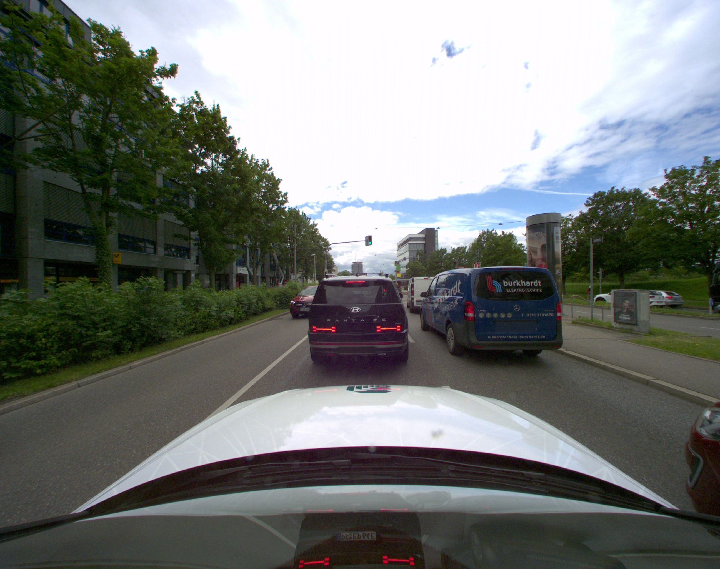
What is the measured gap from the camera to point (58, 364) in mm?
4897

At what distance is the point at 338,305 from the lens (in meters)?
4.46

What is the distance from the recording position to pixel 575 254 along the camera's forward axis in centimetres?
3303

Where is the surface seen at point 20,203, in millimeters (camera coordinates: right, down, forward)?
(-15778, -3581, 12329)

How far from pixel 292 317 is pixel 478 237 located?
59.2 metres

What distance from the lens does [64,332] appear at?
5.08m

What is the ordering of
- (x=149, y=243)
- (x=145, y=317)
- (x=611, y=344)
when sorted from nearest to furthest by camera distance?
(x=611, y=344), (x=145, y=317), (x=149, y=243)

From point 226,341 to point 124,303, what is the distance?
106 inches

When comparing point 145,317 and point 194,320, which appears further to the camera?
point 194,320

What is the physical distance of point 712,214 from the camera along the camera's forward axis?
19.6 metres

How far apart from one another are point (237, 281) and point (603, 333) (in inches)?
1539

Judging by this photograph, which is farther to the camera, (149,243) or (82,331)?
(149,243)

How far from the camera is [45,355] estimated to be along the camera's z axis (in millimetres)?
4800

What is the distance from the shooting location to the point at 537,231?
12996 mm

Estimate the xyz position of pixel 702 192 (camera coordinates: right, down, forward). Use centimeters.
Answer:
(2535, -669, 2022)

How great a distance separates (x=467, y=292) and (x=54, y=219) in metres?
19.6

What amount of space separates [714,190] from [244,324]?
117 ft

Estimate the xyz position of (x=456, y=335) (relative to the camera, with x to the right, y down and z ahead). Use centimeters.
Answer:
(186, 105, 548)

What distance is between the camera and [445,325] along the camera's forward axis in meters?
6.35

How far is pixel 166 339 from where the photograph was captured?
7165 mm

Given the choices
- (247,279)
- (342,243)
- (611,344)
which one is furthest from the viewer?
(247,279)

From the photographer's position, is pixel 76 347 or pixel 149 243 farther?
pixel 149 243

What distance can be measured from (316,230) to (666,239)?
4280 cm
